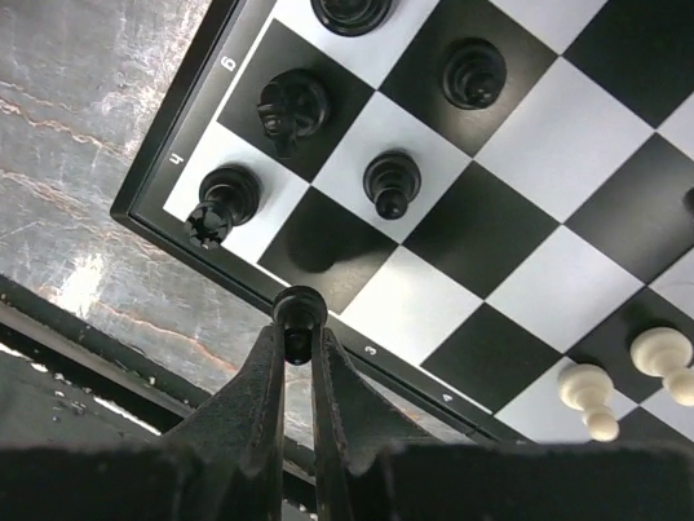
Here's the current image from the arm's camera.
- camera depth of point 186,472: 3.7 cm
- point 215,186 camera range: 15.2 cm
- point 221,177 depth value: 15.3 cm
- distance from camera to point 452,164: 15.3 cm
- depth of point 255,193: 15.8 cm
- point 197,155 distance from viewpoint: 15.7 cm
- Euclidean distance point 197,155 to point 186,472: 13.2 cm
